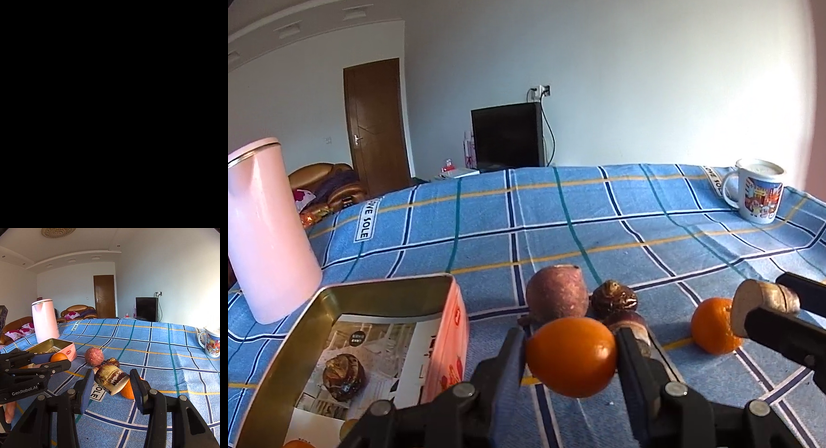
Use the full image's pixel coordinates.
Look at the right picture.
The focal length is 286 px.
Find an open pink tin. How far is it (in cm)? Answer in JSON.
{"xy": [445, 336], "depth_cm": 16.2}
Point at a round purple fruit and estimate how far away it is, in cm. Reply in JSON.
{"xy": [557, 292], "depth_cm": 20.2}
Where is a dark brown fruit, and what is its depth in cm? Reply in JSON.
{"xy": [343, 376], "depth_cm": 14.3}
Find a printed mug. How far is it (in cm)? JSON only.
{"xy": [760, 196], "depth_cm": 38.9}
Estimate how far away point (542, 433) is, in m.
0.145
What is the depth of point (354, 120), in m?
2.764
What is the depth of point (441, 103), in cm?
249.9
